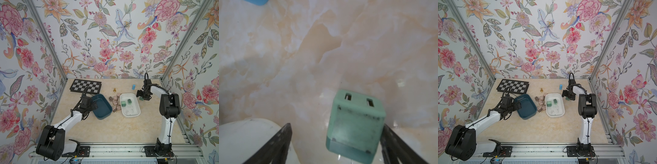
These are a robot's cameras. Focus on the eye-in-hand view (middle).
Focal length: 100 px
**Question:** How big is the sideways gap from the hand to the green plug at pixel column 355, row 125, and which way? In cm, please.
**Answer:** My estimate is 1.4 cm to the right.

